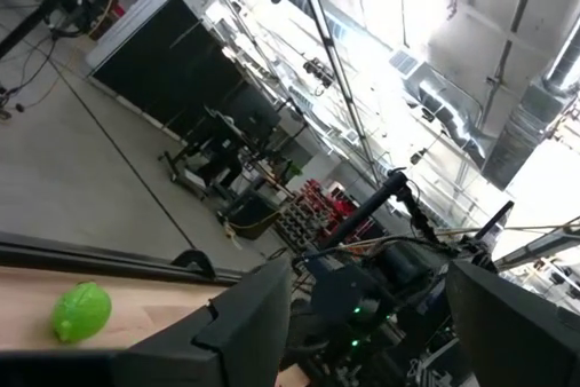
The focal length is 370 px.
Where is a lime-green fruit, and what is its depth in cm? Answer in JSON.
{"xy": [84, 307], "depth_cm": 39.8}
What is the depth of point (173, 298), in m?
0.66
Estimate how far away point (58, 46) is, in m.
3.91
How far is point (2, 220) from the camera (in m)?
1.67
